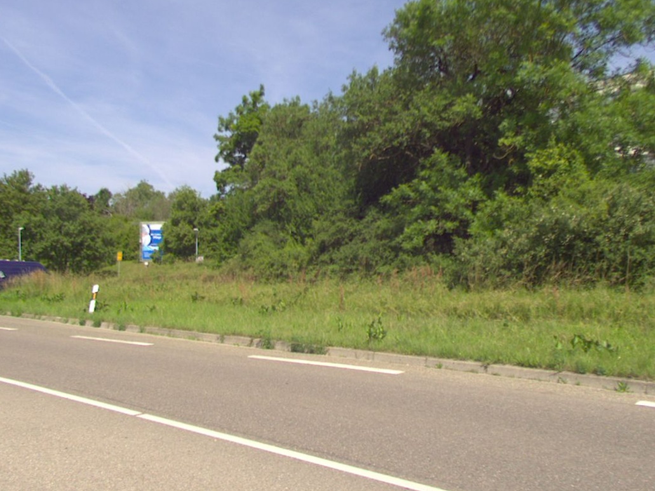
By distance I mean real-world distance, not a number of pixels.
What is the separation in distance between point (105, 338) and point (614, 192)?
1269cm

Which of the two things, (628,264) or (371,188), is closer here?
(628,264)

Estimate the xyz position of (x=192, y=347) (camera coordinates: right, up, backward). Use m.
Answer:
(-2.70, -1.99, -12.47)

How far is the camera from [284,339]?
11.4 metres

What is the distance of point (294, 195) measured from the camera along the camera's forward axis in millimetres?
29065

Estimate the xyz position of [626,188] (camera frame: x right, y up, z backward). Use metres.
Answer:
(7.36, 1.35, -16.19)

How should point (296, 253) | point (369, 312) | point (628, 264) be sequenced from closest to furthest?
1. point (369, 312)
2. point (628, 264)
3. point (296, 253)

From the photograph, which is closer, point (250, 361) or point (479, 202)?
point (250, 361)

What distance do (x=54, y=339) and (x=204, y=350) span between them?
4.56 metres

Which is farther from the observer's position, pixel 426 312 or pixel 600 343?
pixel 426 312

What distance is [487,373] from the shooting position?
884 centimetres

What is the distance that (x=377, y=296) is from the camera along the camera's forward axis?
15376 mm

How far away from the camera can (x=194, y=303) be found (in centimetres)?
1924

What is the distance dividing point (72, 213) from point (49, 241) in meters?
4.59

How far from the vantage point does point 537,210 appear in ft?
56.2

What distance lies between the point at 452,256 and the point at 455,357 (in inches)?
475

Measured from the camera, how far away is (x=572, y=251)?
16.4 m

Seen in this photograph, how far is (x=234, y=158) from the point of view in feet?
144

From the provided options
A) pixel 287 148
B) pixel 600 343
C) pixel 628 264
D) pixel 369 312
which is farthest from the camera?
pixel 287 148

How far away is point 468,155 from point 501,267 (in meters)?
10.2

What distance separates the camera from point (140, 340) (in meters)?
14.0

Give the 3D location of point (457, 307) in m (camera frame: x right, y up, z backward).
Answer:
(2.64, -1.23, -13.11)

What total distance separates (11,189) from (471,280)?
66.3 m
